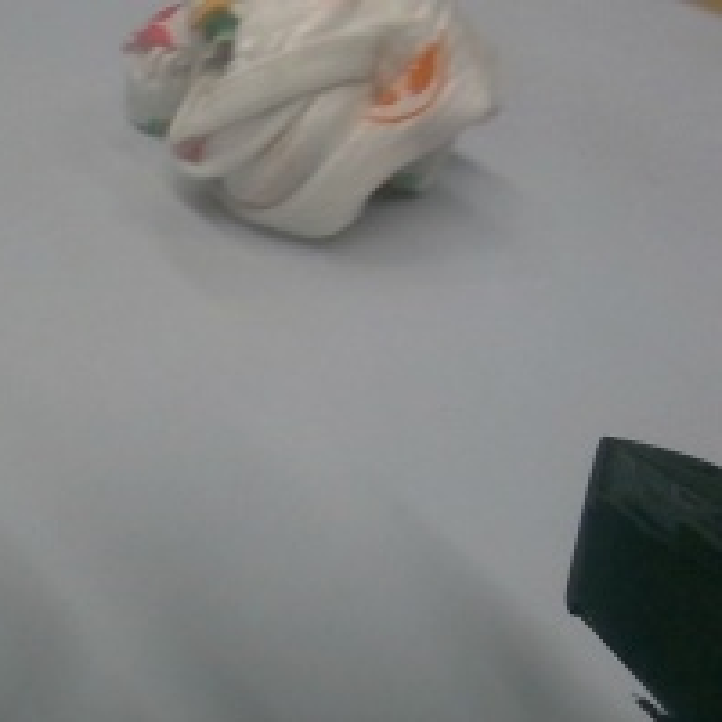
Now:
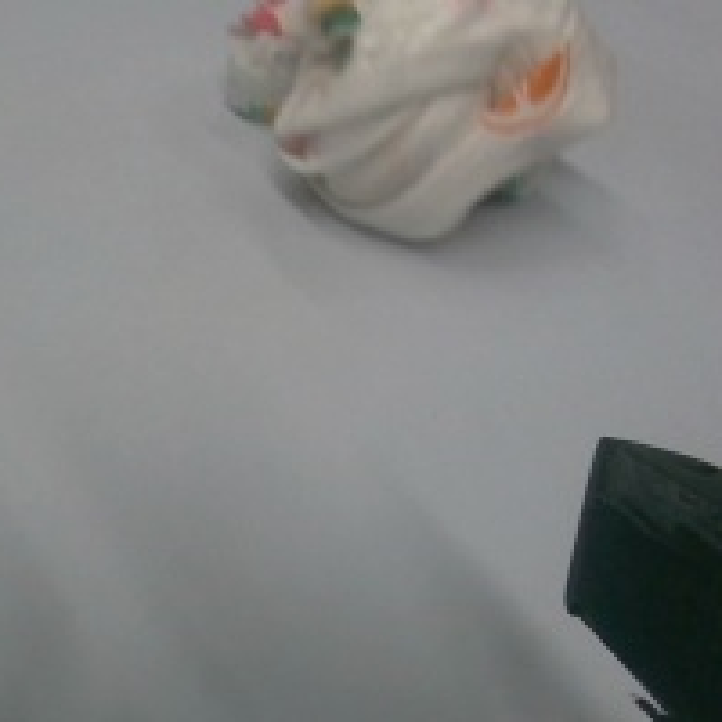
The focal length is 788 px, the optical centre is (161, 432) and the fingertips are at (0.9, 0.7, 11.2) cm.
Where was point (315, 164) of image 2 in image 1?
[210, 167]
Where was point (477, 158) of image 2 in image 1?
[366, 151]
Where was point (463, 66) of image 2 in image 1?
[342, 62]
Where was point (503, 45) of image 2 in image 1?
[379, 40]
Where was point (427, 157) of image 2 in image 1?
[317, 153]
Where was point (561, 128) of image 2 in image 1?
[445, 118]
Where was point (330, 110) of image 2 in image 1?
[216, 111]
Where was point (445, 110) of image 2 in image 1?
[329, 105]
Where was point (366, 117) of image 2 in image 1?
[253, 116]
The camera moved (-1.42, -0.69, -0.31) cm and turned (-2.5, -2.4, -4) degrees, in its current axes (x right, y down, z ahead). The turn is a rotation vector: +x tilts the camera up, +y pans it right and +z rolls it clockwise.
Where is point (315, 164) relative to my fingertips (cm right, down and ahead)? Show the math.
Same point in image 1: (210, 167)
Lens distortion: small
Without the rotation = (210, 167) rotated by (2.5, 2.4, 4) degrees = (264, 132)
Disparity in x = 264 - 315 = -51 px
Pixels from centre = 264 - 161 = 103 px
Depth = (focal length · move right - pixels from centre · move ahead) / disparity = (788 · (-1.42) - 103 · (-0.31)) / (-51) = (-1118.96 - (-31.93)) / (-51) = -1087.03 / (-51) = 21.3 cm
Right of the camera = (x - centre x) · depth / focal length = (315 - 161) · 21.3 / 788 = 4.2 cm
Down from the camera = (y - centre y) · depth / focal length = (164 - 432) · 21.3 / 788 = -7.2 cm
Offset = (right, down, depth) - fingertips = (4.2, -7.2, 21.3) - (0.9, 0.7, 11.2) = (3.3, -7.9, 10.1) cm
Between the fingers? no
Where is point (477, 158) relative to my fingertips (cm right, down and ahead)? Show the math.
Same point in image 1: (366, 151)
Lens distortion: small
Without the rotation = (366, 151) rotated by (2.5, 2.4, 4) degrees = (426, 125)
Disparity in x = 426 - 477 = -51 px
Pixels from centre = 426 - 161 = 265 px
Depth = (focal length · move right - pixels from centre · move ahead) / disparity = (788 · (-1.42) - 265 · (-0.31)) / (-51) = (-1118.96 - (-82.15)) / (-51) = -1036.81 / (-51) = 20.3 cm
Right of the camera = (x - centre x) · depth / focal length = (477 - 161) · 20.3 / 788 = 8.1 cm
Down from the camera = (y - centre y) · depth / focal length = (158 - 432) · 20.3 / 788 = -7.1 cm
Offset = (right, down, depth) - fingertips = (8.1, -7.1, 20.3) - (0.9, 0.7, 11.2) = (7.2, -7.8, 9.1) cm
Between the fingers? no
